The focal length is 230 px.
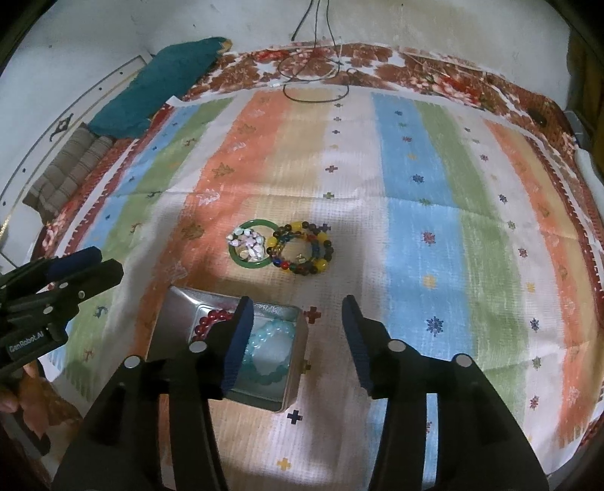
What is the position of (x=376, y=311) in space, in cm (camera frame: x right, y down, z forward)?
(8.1, 6.9, 23.5)

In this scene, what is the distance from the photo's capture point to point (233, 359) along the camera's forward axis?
79 millimetres

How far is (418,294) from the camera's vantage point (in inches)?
9.46

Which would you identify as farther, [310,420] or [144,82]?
[144,82]

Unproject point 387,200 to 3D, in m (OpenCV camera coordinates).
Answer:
(0.121, -0.066, 0.308)

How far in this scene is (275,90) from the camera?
0.531 m

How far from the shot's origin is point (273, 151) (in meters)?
0.392

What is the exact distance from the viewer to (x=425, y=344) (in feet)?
0.684

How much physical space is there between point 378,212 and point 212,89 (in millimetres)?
711

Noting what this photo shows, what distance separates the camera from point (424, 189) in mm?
314

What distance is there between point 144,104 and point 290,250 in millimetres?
758

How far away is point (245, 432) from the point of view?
17.8 centimetres

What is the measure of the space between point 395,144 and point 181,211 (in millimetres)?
395

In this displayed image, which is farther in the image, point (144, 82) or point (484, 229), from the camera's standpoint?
point (144, 82)

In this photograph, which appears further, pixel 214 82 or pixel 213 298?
pixel 214 82

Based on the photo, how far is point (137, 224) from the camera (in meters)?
0.342

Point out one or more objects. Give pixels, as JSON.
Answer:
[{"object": "pale teal bracelet", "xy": [272, 351]}]

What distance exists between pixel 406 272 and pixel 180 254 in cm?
29.8
